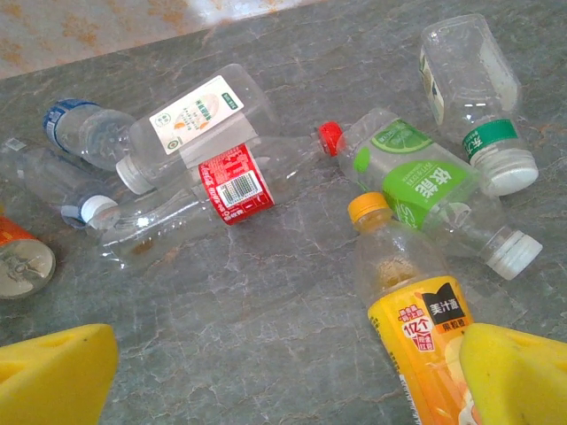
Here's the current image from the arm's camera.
Q: If a plan requires the green-banded bottle at [475, 88] to be left of the gripper in the camera view, is that requirement met?
A: no
Q: If the green-banded bottle at [475, 88] were packed so it is in the same image column as the white-labelled bottle at [197, 111], would that mean pushing it right?
A: no
Q: In image pixel coordinates, with x growing rightward, does the green-labelled bottle at [416, 181] have a larger x value than the red-labelled bottle at [232, 181]?
A: yes
Q: If this photo were rotated 90 degrees clockwise, would the green-labelled bottle at [416, 181] end up nearer the top or bottom?
A: bottom
Q: Scanning the image left to right, which of the white-labelled bottle at [197, 111] or the blue-capped bottle at [80, 131] would the arm reach last?
A: the white-labelled bottle
Q: Sorting the green-labelled bottle at [416, 181] and the white-labelled bottle at [197, 111] by pixel row counted from the top, largest first, which ends up first in the list: the green-labelled bottle at [416, 181] or the white-labelled bottle at [197, 111]?
A: the green-labelled bottle
